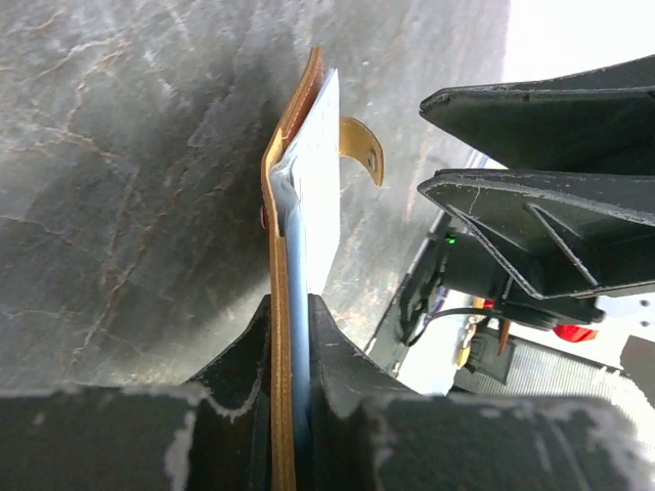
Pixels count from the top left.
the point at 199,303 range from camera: 6.4 inches
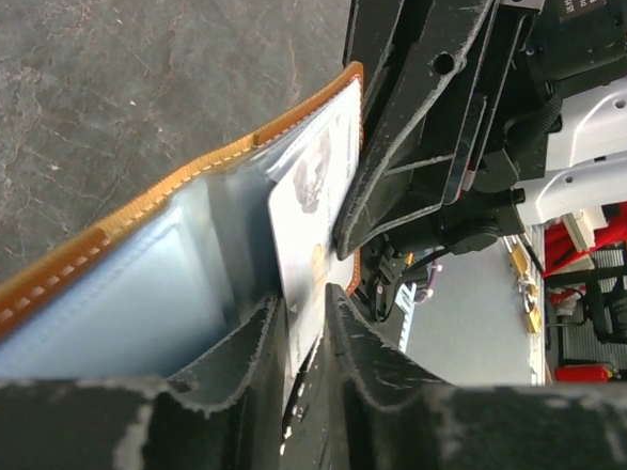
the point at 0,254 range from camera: 8.7 inches
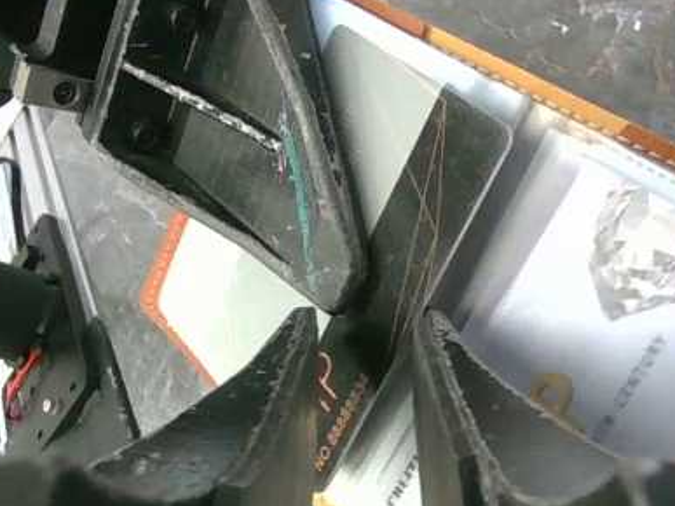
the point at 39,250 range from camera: 22.5 inches
